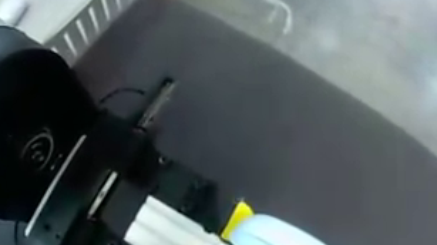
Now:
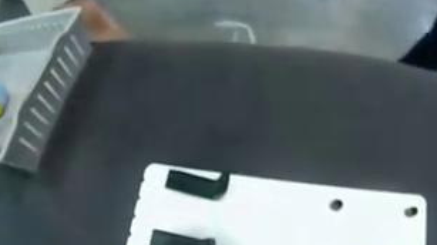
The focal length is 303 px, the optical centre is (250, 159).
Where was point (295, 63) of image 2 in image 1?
[349, 118]
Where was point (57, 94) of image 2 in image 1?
[86, 36]
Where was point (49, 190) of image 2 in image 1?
hidden
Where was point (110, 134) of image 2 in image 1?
[131, 111]
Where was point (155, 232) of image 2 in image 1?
out of view
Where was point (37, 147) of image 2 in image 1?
hidden
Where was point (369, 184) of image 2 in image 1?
out of view
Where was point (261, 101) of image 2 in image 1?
[303, 147]
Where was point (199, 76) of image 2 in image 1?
[251, 87]
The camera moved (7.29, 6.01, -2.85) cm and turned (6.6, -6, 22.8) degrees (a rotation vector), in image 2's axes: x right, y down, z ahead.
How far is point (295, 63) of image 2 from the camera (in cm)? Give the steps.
Same point in image 1: (349, 118)
Lens distortion: too large to triangulate
Estimated depth ≈ 35.5 cm
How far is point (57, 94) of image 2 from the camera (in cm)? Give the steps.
Same point in image 1: (86, 36)
Lens distortion: too large to triangulate
Estimated depth ≈ 34.3 cm
